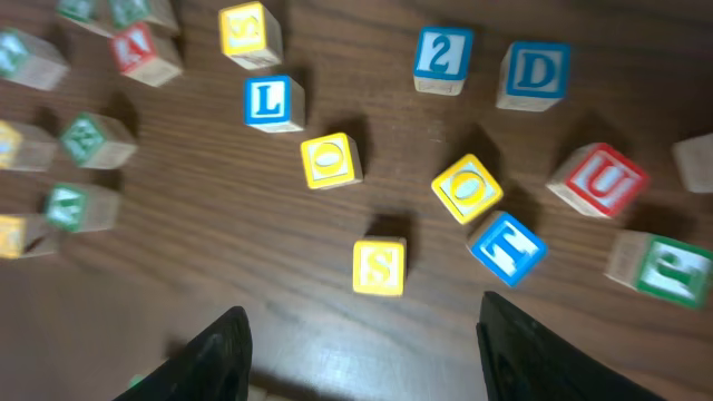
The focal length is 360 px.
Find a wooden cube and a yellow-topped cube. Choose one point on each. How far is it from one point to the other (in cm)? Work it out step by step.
Wooden cube: pixel (33, 65), depth ~ 27.9 cm
Yellow-topped cube: pixel (466, 188), depth ~ 20.4 cm
Difference across the image ~ 32.7 cm
Depth difference = 27.9 - 20.4 = 7.5 cm
Straight-line distance = sqrt(difference across the image**2 + depth difference**2) = sqrt(32.7**2 + 7.5**2) = 33.5 cm
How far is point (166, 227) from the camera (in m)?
0.279
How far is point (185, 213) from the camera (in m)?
0.275
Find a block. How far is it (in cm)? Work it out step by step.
Pixel: (443, 42)
Edges: (436, 94), (447, 28)
Size in pixels = sqrt((447 - 436)**2 + (94 - 28)**2) = 67 px
Real size ~ 3.8 cm
Distance = focal length * real size / size in pixels = 360 * 3.8 / 67 = 20.4 cm
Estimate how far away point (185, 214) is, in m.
0.275
